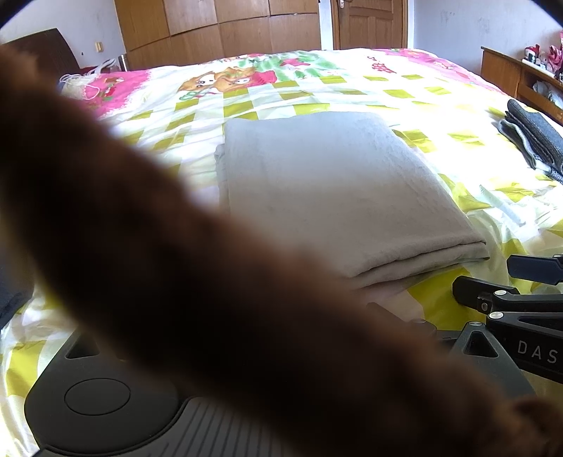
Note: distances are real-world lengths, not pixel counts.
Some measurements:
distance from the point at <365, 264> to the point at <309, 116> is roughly 0.216 m
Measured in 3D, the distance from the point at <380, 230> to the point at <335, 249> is 0.039 m.
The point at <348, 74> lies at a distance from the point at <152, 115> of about 0.482 m.
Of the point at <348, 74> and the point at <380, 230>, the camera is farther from the point at <348, 74>.
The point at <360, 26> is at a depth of 2.070 m.
